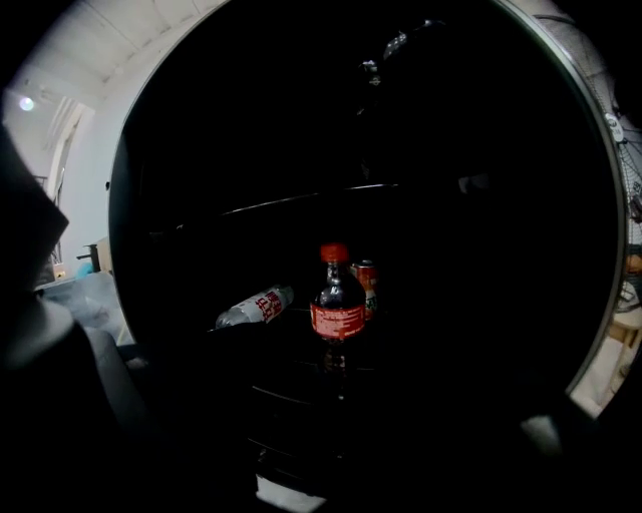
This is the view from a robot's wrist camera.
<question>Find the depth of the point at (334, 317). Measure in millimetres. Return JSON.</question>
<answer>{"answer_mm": 148}</answer>
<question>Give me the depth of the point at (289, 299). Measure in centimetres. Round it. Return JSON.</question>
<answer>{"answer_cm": 35}</answer>
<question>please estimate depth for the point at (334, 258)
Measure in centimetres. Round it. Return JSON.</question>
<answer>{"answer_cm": 16}</answer>
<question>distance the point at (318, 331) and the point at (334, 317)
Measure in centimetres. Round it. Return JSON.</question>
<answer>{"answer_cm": 3}</answer>
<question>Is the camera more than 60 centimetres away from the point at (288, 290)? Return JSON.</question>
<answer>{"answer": false}</answer>
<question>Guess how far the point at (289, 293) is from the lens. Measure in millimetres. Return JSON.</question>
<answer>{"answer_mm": 357}</answer>
